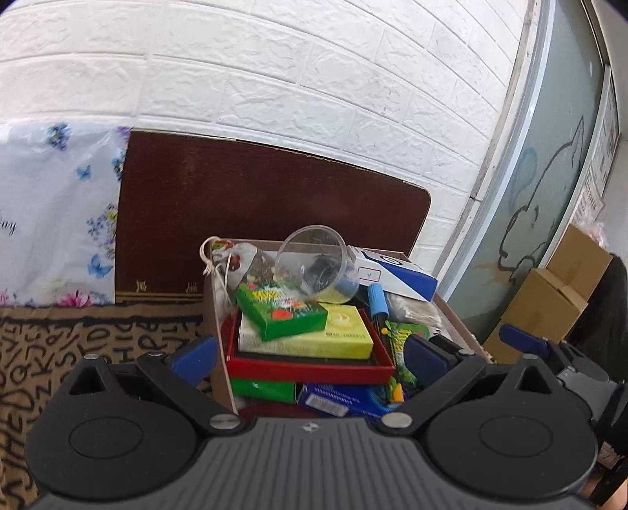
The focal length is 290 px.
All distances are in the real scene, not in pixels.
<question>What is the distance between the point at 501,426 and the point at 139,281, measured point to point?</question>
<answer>About 40.6 cm.</answer>
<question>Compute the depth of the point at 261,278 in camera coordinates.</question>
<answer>The depth is 30.1 cm.</answer>
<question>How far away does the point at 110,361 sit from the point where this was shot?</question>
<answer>Close to 26.6 cm.</answer>
